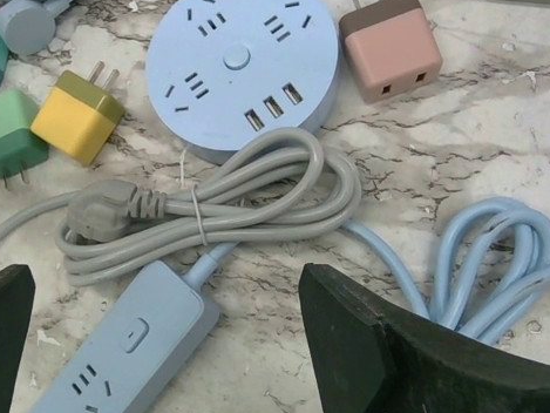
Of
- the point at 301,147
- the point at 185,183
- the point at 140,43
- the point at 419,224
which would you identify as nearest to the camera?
the point at 301,147

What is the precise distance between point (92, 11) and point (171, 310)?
0.714 ft

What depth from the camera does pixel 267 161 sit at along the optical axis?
26.0 cm

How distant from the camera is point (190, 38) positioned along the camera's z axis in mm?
288

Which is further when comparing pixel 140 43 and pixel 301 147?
pixel 140 43

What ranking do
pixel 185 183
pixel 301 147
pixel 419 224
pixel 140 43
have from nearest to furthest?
pixel 301 147
pixel 419 224
pixel 185 183
pixel 140 43

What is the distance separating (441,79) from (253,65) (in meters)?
0.102

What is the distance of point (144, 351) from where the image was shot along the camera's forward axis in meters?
0.250

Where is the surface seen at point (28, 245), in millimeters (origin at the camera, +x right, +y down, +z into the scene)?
(-157, 25, 304)

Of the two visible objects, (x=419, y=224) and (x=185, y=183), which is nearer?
(x=419, y=224)

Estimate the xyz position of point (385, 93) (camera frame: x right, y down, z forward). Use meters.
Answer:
(0.058, -0.061, 0.286)

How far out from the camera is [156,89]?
28.4 centimetres

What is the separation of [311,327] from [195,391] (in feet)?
0.515

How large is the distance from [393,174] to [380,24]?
7.9 centimetres

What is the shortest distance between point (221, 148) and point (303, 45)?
7.0 cm

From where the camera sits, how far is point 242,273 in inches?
11.20

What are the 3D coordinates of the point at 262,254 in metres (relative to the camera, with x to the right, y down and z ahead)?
(-0.008, 0.026, 0.285)

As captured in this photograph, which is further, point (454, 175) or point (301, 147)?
point (454, 175)

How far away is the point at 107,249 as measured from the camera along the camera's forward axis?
0.260 meters

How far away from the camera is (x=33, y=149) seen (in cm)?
29.9

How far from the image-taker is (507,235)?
269 millimetres

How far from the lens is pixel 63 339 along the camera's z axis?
0.947 feet

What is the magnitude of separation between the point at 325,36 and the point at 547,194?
0.445 feet
